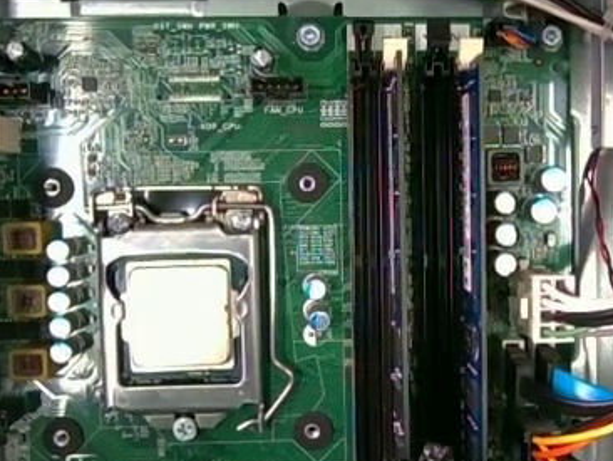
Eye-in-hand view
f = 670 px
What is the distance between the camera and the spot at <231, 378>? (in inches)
8 inches.
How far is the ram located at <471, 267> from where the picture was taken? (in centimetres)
18 centimetres.
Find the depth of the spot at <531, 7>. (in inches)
7 inches.
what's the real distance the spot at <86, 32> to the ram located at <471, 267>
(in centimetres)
13 centimetres.
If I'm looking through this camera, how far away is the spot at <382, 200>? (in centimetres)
20 centimetres.
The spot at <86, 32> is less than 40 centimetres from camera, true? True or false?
True.
